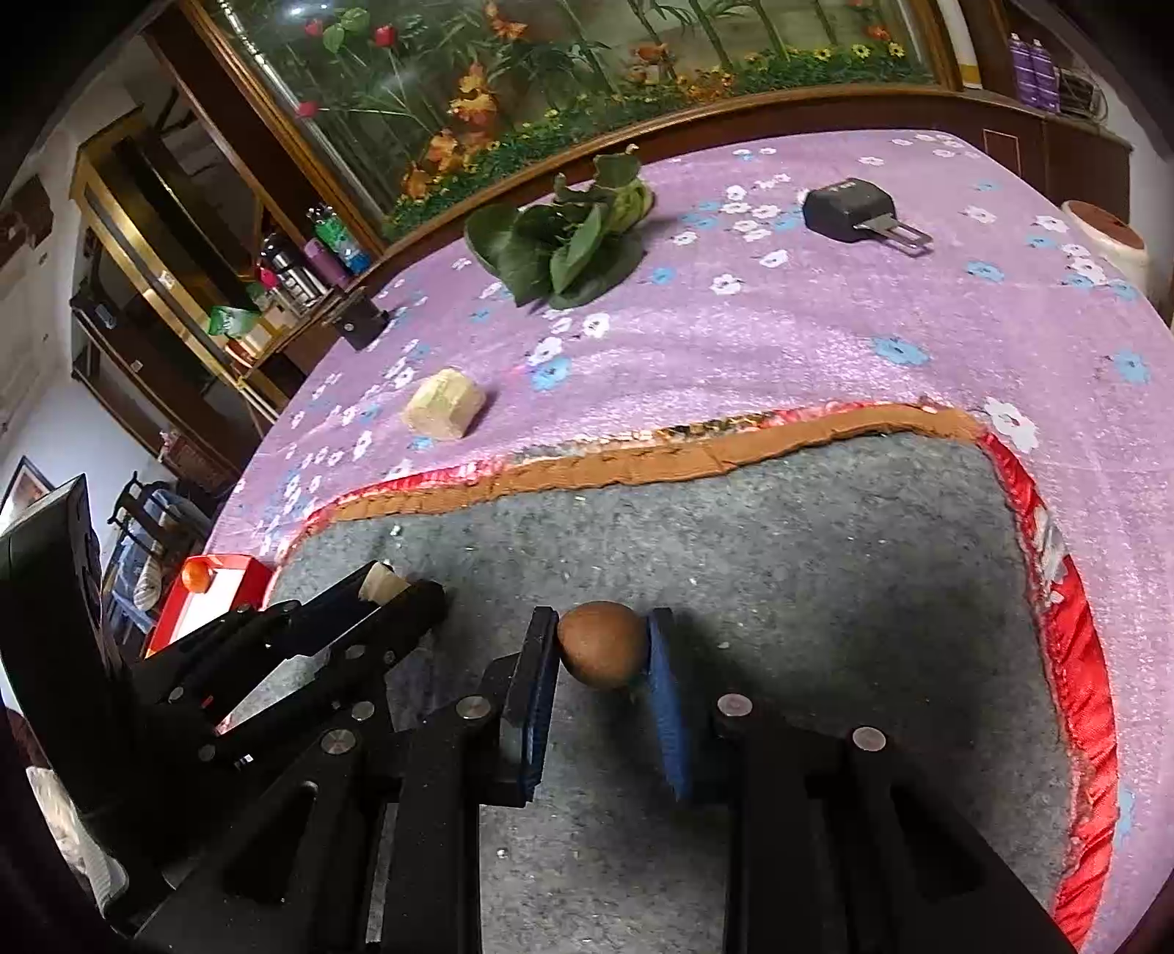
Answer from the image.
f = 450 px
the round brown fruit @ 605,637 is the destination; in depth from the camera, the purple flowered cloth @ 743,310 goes closer
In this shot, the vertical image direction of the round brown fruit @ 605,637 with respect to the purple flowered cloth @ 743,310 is down.
